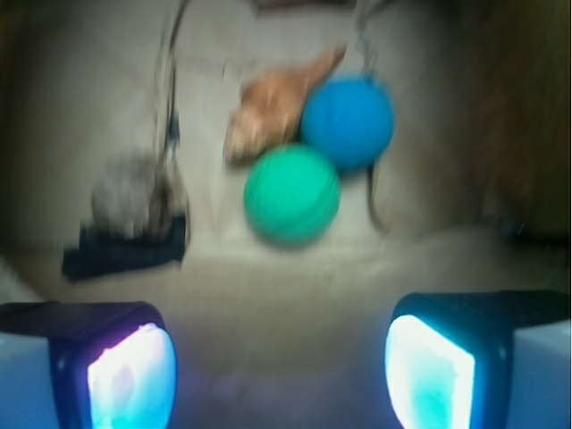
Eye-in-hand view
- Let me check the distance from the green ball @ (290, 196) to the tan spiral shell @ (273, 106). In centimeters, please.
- 3.9 centimeters
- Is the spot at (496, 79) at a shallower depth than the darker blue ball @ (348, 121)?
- no
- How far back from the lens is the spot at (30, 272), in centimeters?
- 12.6 centimeters
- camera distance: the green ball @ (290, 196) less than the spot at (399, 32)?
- yes
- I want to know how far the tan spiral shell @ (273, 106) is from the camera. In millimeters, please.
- 119 millimeters
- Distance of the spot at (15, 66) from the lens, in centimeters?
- 13.1 centimeters
